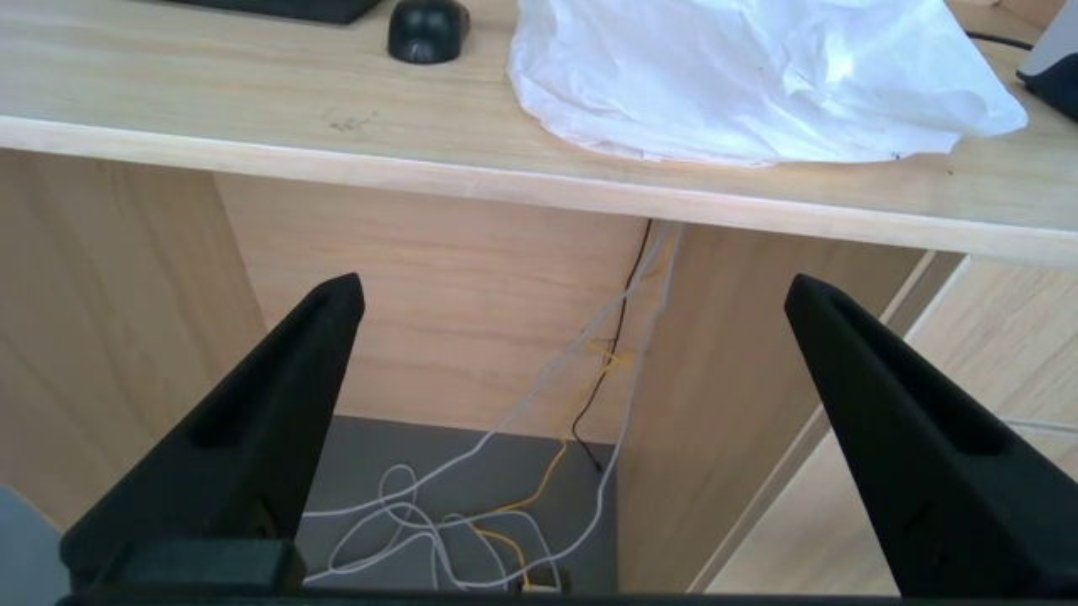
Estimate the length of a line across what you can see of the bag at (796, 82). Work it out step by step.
True span ≈ 23.6 cm
Opposite edges: (512, 82), (999, 82)
Span in the image = 999 - 512 = 487 px
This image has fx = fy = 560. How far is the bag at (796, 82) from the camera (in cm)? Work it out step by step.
Distance from the camera = focal length · true span / span in the image = 560 · 23.6 / 487 = 27.1 cm
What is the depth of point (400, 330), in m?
1.041
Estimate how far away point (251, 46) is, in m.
0.374
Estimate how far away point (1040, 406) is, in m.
0.355
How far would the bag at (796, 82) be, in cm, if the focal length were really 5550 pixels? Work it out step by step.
Distance from the camera = focal length · true span / span in the image = 5550 · 23.6 / 487 = 269.0 cm
